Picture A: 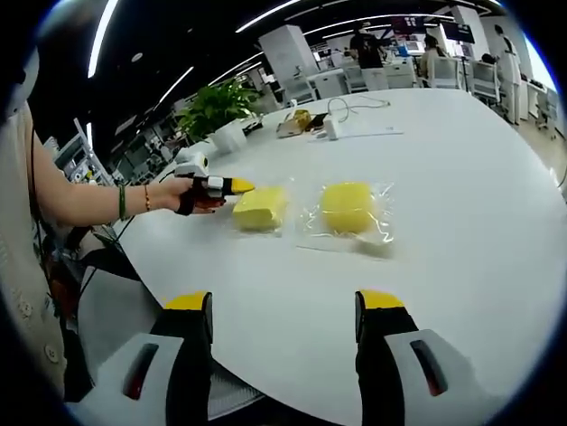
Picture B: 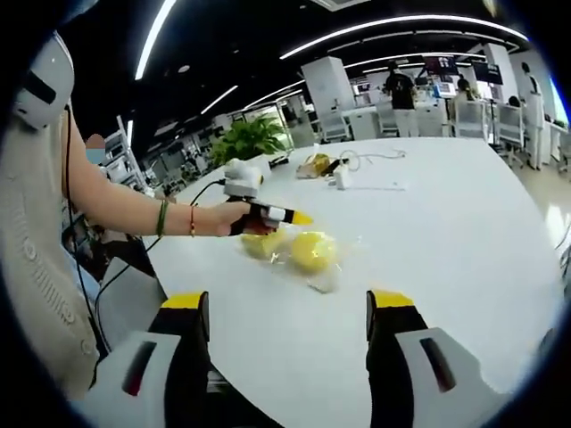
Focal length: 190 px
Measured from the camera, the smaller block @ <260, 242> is 40.7 centimeters away.
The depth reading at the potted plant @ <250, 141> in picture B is 82.6 centimeters.
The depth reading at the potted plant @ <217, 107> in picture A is 66.5 centimeters.
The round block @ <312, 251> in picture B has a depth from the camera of 33.0 centimeters.
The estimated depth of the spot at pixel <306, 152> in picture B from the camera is 119.0 centimeters.
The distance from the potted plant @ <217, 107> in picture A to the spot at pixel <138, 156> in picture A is 564.2 centimeters.
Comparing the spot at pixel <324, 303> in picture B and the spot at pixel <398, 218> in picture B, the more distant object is the spot at pixel <398, 218> in picture B.
